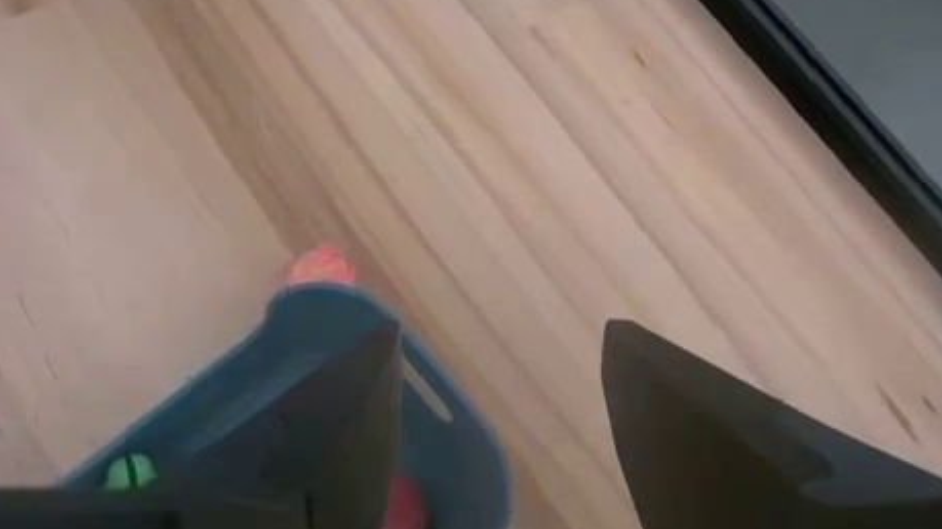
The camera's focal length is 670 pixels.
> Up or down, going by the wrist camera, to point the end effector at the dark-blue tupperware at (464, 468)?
down
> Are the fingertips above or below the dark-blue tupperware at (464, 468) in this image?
above
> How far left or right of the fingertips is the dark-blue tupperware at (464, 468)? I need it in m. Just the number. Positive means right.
-0.005
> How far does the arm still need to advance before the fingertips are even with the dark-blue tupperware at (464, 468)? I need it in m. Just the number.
0.091
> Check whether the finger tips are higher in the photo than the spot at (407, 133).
no
